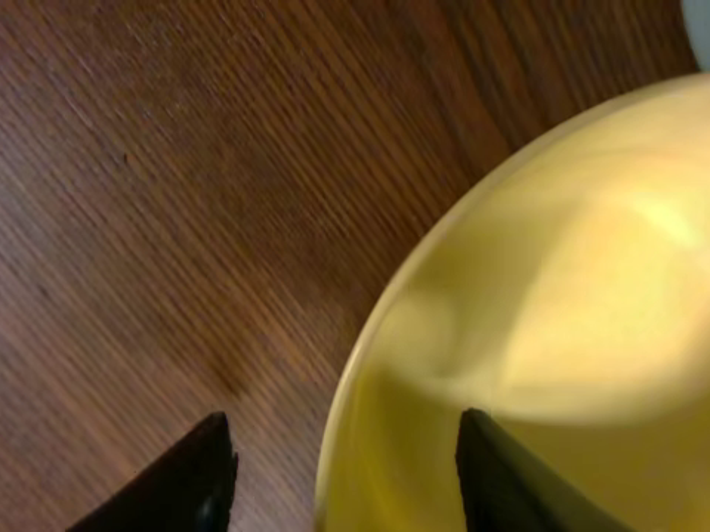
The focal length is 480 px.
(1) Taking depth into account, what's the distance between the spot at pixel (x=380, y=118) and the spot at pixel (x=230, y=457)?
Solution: Somewhere around 0.077 meters.
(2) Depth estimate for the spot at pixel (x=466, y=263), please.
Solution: 0.107 meters, roughly.
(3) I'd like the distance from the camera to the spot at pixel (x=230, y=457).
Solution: It's about 0.092 meters away.
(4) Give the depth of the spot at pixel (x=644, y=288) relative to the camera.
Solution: The spot at pixel (x=644, y=288) sits about 0.112 meters away.
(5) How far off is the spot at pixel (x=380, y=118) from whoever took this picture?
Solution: Approximately 0.106 meters.
